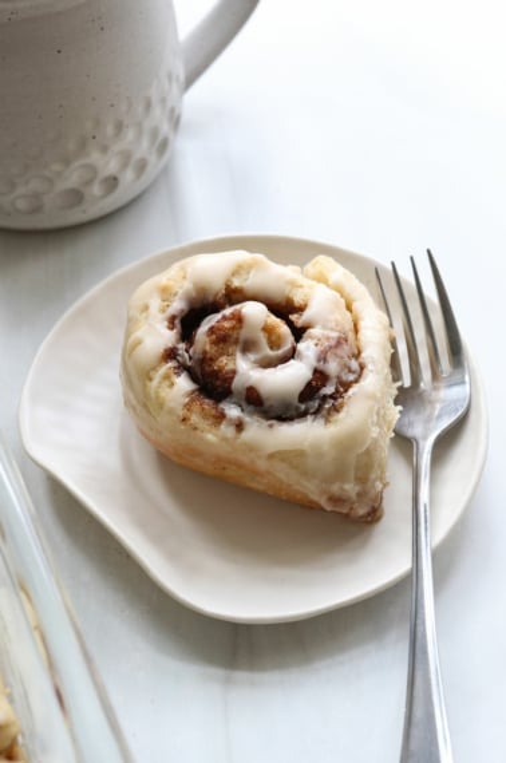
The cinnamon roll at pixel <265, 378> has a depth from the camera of 539 millimeters.
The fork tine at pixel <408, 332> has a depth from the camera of 585 millimeters.
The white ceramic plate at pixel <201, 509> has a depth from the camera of 552 millimeters.
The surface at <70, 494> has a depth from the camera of 559 millimeters.
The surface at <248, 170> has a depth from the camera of 682 millimeters.
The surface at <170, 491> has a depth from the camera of 557 millimeters.
